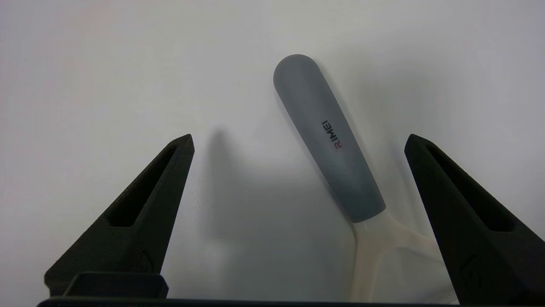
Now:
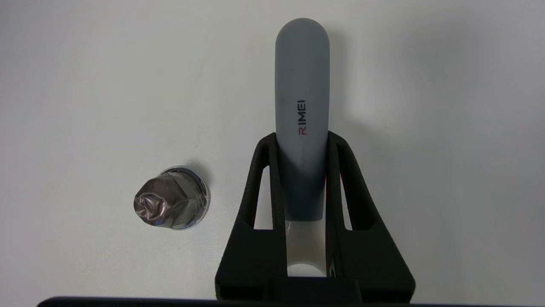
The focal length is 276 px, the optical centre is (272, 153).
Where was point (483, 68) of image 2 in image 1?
out of view
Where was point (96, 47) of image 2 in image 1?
out of view
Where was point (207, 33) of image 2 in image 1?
out of view
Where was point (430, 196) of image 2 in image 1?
out of view
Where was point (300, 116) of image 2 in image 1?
moved
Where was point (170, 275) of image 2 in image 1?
out of view
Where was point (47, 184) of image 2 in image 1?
out of view
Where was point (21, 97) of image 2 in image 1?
out of view
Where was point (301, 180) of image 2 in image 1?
moved
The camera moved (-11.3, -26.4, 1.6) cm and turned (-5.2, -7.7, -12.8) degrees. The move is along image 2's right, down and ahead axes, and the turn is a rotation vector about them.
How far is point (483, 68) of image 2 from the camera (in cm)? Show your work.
Match in image 1: out of view, so can't triangulate
Estimated depth ≈ 20.5 cm
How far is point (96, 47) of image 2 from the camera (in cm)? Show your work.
Match in image 1: out of view, so can't triangulate
Estimated depth ≈ 23.6 cm
